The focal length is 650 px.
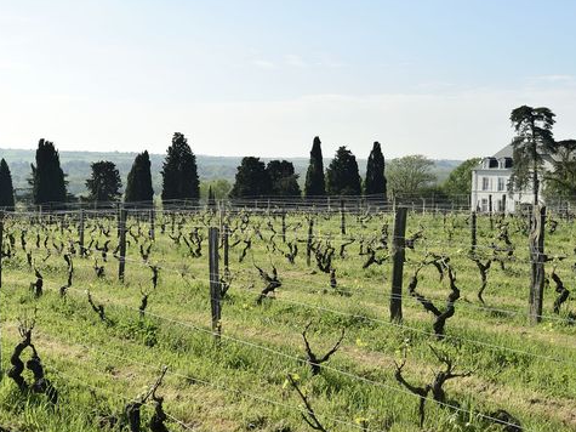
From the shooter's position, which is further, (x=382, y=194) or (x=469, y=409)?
(x=382, y=194)

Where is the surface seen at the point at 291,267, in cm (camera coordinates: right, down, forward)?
(9, 146, 1853)

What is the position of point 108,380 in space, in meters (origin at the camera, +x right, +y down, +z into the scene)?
(-2.12, 1.95, 7.57)

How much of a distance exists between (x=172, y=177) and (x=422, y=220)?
2936 centimetres

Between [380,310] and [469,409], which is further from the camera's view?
[380,310]

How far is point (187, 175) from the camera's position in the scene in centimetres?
5948

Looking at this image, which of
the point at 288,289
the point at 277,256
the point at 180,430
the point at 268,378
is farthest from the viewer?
the point at 277,256

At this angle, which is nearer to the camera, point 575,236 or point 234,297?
point 234,297

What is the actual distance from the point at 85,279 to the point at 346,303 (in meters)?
7.41

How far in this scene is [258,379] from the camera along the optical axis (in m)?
7.75

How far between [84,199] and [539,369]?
57.9m

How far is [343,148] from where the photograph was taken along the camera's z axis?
203 ft

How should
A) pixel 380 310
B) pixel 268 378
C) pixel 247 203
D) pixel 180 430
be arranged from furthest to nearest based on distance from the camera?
pixel 247 203 > pixel 380 310 > pixel 268 378 > pixel 180 430

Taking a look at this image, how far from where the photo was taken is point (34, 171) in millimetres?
58069

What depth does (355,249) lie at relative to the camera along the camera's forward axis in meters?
22.3

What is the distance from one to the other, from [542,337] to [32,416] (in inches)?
295

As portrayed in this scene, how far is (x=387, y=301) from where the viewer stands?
12.9 m

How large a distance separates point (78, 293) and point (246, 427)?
28.8 ft

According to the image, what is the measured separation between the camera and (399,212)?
1070 cm

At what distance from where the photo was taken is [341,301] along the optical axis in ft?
41.4

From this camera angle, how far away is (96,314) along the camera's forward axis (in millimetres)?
11430

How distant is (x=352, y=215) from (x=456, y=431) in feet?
119

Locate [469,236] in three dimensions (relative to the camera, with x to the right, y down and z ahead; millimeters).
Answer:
(7215, 804, 26513)
